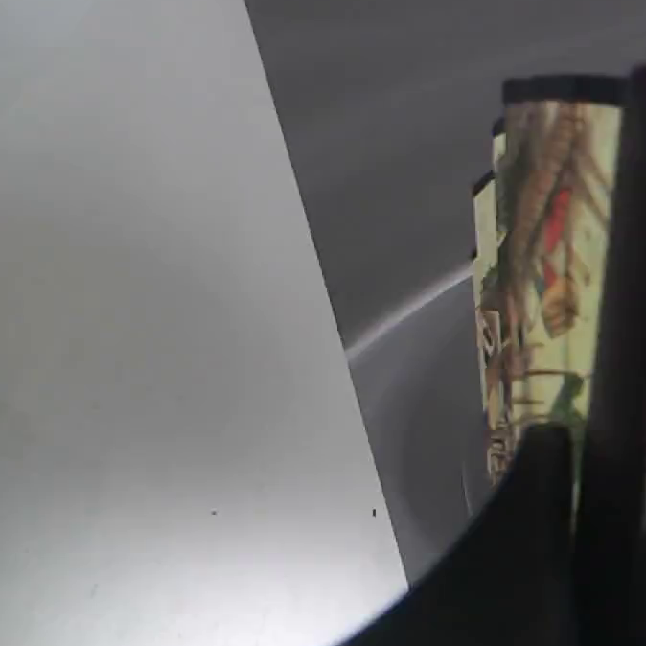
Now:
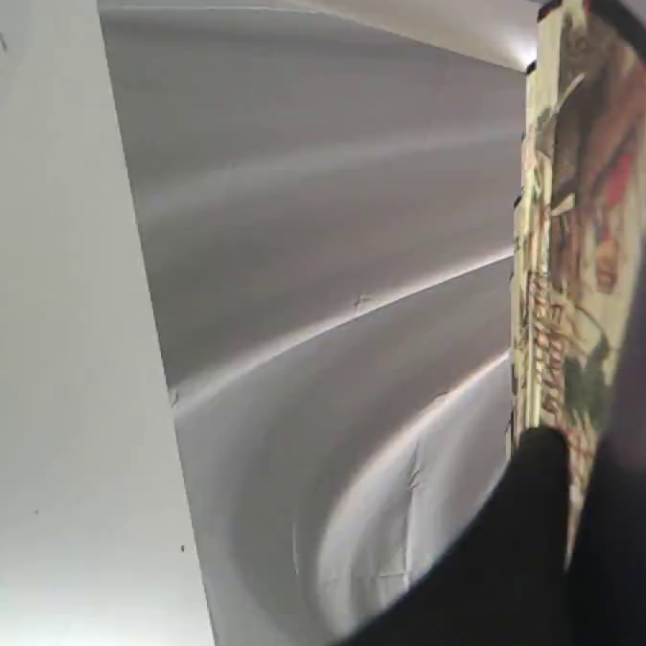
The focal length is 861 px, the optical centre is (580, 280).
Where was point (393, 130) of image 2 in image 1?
[538, 33]
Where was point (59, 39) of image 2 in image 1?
out of view
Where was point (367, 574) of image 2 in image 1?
hidden
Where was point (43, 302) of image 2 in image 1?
[192, 266]
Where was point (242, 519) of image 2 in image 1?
[417, 446]
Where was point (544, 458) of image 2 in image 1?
on the gripper
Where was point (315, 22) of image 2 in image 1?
out of view
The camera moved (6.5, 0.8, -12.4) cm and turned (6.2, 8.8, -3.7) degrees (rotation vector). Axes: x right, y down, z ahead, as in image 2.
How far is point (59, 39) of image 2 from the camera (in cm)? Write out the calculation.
Match in image 1: out of view, so can't triangulate
Estimated depth ≈ 45.9 cm
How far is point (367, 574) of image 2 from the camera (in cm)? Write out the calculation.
Match in image 1: hidden, so can't triangulate
Estimated depth ≈ 207.6 cm
